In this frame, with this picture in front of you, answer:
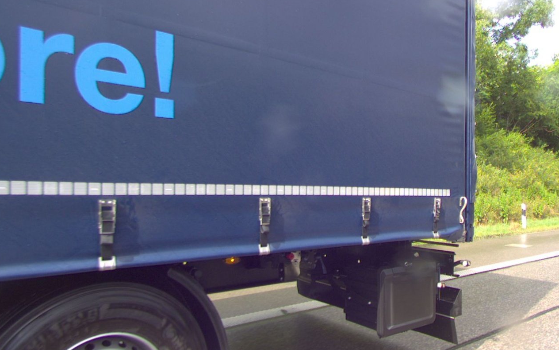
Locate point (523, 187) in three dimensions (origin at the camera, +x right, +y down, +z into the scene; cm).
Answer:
(1386, 65, 2359)

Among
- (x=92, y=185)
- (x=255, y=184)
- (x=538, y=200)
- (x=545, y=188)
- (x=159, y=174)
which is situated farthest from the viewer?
(x=545, y=188)

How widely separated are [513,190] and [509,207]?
10.1 ft

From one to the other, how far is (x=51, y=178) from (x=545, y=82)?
41939mm

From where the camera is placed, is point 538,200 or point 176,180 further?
point 538,200

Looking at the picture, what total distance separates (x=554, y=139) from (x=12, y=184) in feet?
137

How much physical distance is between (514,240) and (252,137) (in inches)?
481

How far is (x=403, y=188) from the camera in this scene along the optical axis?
300cm

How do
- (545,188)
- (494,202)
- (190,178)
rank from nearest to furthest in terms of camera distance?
1. (190,178)
2. (494,202)
3. (545,188)

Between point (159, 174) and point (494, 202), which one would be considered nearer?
point (159, 174)

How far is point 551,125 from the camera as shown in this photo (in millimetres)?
32936

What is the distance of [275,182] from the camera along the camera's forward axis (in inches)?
94.8

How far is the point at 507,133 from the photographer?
32240 millimetres

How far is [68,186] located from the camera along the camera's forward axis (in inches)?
72.5

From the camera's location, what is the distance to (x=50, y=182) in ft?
5.86

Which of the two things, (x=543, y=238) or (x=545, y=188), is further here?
(x=545, y=188)

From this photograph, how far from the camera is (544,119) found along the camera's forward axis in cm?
3317

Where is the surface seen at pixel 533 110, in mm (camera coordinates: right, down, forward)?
(18707, -4590, 30705)

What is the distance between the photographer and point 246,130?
239 cm

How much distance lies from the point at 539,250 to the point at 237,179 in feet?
33.4

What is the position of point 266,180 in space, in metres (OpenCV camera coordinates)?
(-0.07, 0.03, 2.40)

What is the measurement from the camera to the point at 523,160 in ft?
90.4

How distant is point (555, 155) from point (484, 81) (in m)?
33.2
